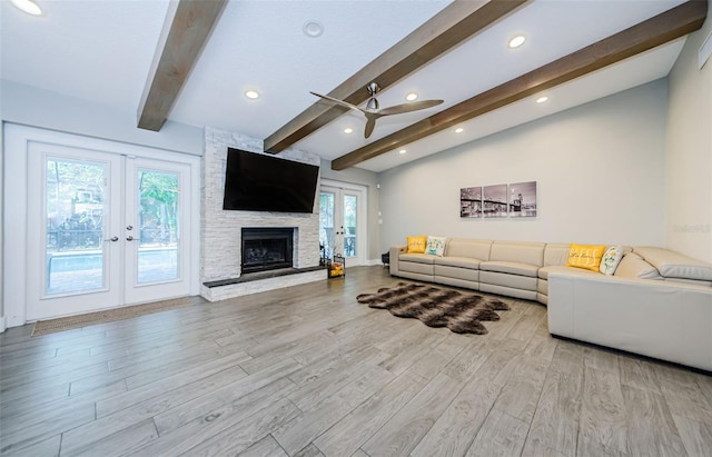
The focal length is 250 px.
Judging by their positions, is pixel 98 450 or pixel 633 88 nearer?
pixel 98 450

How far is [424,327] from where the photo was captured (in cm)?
279

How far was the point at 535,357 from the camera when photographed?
216cm

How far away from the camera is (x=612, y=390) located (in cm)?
172

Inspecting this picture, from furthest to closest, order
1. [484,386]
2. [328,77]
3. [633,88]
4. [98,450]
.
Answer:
[633,88] → [328,77] → [484,386] → [98,450]

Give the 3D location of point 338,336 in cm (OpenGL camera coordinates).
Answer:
(-18, -112, -256)

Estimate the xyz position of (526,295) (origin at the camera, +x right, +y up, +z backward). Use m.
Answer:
(2.63, -1.03, -3.78)

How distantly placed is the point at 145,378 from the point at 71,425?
1.44 ft

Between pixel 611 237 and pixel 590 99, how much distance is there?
2186 mm

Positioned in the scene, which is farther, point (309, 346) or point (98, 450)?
point (309, 346)

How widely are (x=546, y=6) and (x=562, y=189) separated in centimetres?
310

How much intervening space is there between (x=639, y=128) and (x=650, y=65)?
86 centimetres

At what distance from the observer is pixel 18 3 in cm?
181

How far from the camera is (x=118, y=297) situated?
3461 millimetres

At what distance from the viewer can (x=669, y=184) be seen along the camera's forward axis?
3268mm

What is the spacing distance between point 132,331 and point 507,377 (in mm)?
3662

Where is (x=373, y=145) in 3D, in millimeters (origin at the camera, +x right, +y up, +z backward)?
(353, 1708, -5035)

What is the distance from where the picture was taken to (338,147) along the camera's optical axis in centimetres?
513

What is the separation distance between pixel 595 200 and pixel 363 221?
4.80 meters

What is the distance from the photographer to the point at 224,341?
96.8 inches

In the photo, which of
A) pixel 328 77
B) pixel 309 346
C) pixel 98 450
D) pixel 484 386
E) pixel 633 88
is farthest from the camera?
pixel 633 88

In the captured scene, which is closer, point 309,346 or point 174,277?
point 309,346

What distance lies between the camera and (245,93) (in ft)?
10.1
